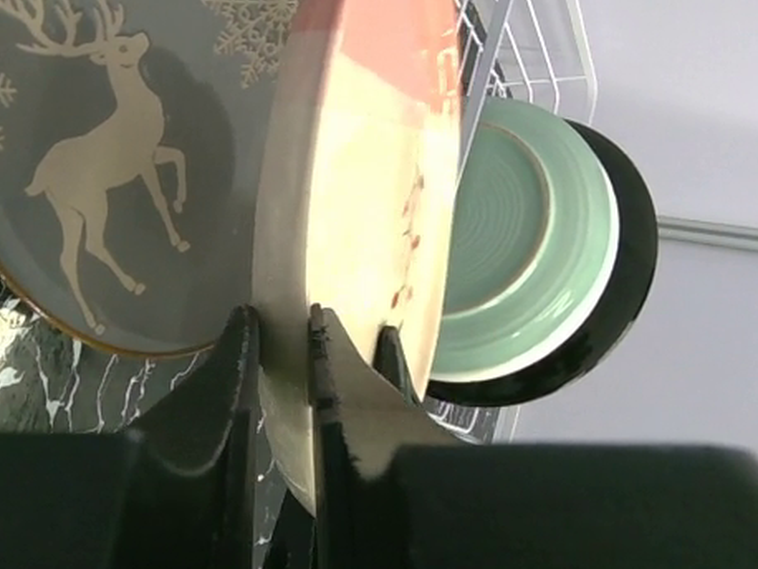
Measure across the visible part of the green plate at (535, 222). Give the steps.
Actual size ≈ 16.8 cm
Edge pixels: (515, 371), (552, 114)
Size in pixels = √((552 - 515)² + (371 - 114)²) = 260 px
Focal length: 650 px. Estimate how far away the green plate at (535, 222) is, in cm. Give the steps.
Depth = focal length × actual size / size in pixels = 650 × 16.8 / 260 = 42.0 cm
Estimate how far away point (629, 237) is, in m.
0.395
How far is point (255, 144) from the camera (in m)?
0.331
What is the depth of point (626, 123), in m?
0.799
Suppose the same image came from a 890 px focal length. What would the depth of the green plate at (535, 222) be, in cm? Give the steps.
Depth = focal length × actual size / size in pixels = 890 × 16.8 / 260 = 57.5 cm
